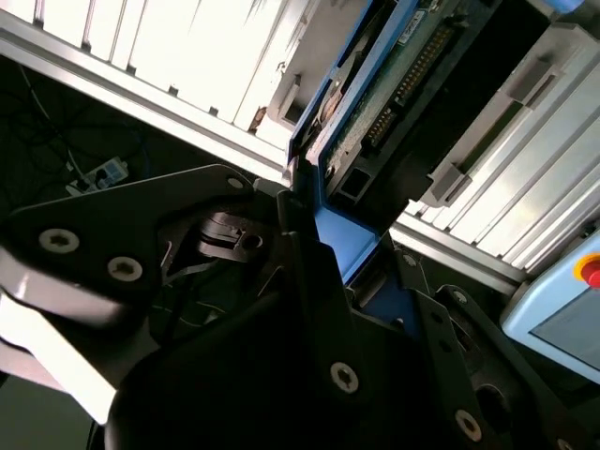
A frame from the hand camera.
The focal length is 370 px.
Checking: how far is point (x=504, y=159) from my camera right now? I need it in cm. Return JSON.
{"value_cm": 37.2}

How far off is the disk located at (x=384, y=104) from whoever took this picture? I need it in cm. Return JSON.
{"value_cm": 11.8}

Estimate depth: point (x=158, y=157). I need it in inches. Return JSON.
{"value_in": 49.7}

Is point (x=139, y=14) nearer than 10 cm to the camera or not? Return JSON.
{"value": false}

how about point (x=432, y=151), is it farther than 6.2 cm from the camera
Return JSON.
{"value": true}

